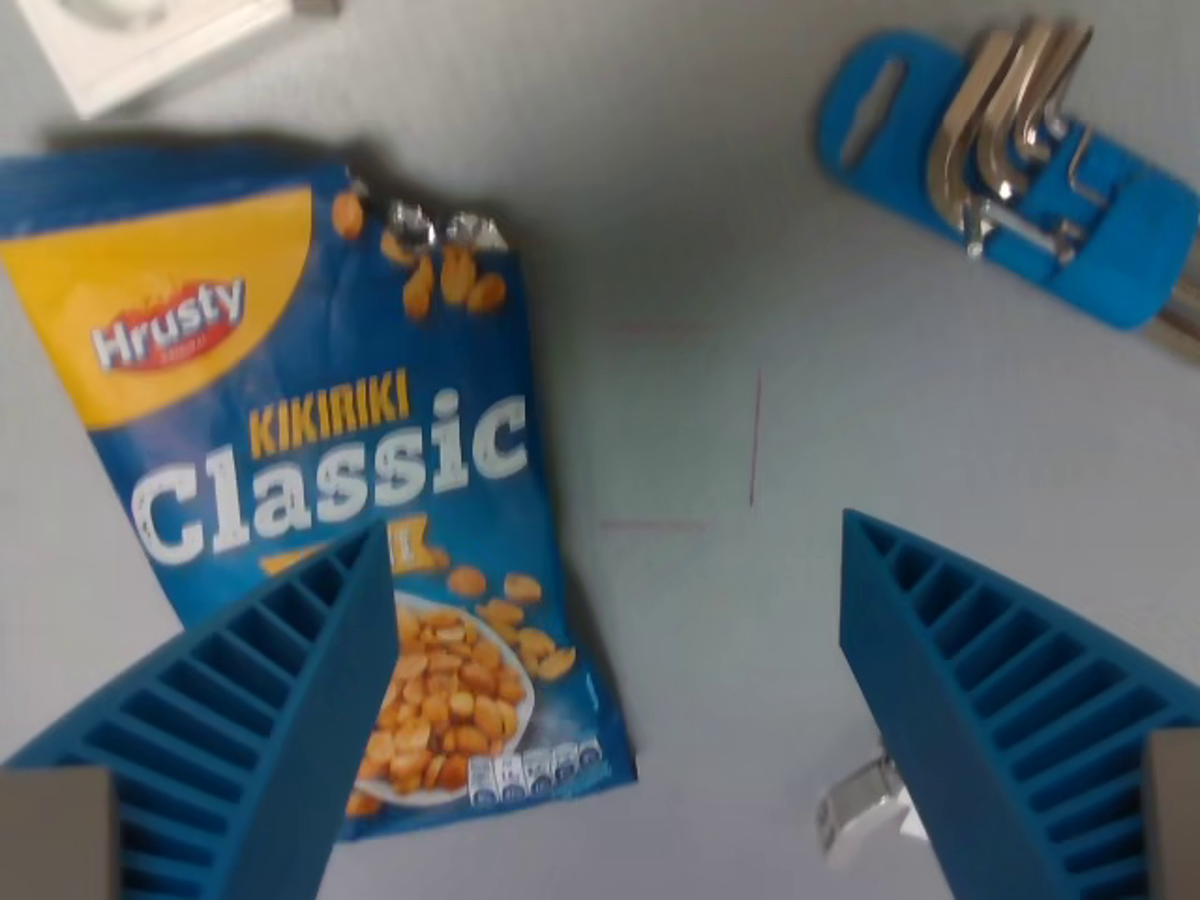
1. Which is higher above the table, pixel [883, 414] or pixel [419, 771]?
Of pixel [883, 414] and pixel [419, 771], pixel [419, 771] is higher.
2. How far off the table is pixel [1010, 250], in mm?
Measured up from the table, pixel [1010, 250] is at 19 mm.
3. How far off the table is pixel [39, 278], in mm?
Pixel [39, 278] is 34 mm above the table.
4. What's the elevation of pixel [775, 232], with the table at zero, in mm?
Measured up from the table, pixel [775, 232] is at 0 mm.
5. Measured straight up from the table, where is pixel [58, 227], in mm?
Measured up from the table, pixel [58, 227] is at 34 mm.
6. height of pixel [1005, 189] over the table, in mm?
Pixel [1005, 189] is 16 mm above the table.
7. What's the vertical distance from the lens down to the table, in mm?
The camera is 343 mm above the table.
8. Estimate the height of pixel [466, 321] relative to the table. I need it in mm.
Relative to the table, the height of pixel [466, 321] is 41 mm.
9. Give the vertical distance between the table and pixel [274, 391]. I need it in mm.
Measured up from the table, pixel [274, 391] is at 35 mm.
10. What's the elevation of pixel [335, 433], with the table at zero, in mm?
Measured up from the table, pixel [335, 433] is at 38 mm.
